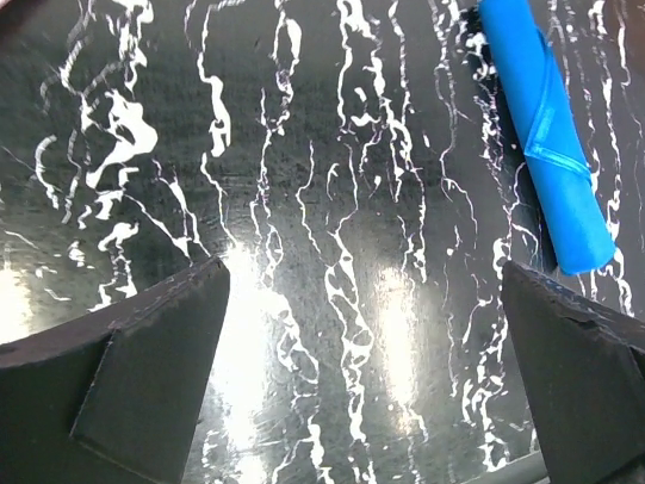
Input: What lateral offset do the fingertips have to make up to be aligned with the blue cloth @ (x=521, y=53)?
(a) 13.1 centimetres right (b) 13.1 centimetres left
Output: a
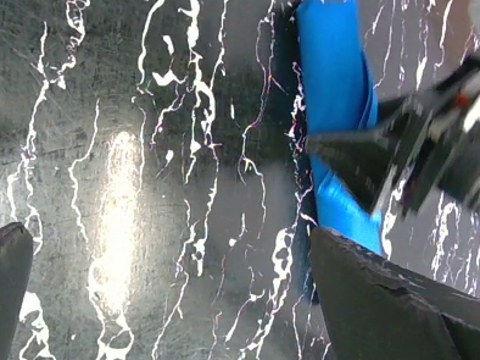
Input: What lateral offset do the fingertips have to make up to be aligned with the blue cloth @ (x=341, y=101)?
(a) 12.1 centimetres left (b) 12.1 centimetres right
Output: b
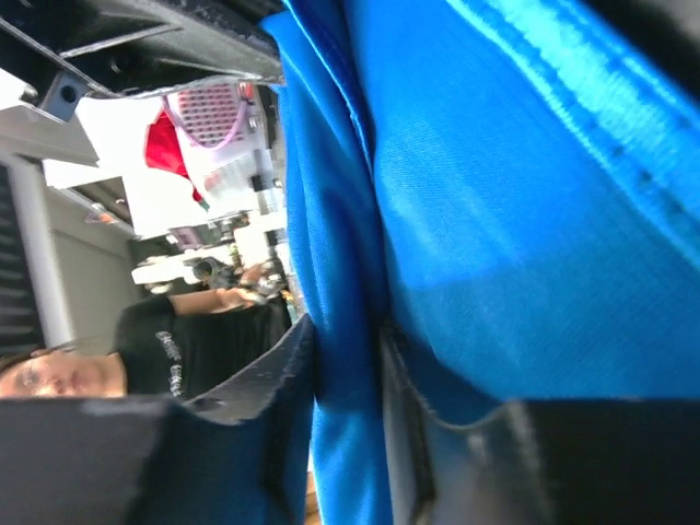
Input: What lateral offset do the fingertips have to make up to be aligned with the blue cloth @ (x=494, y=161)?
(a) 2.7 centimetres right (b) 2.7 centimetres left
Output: a
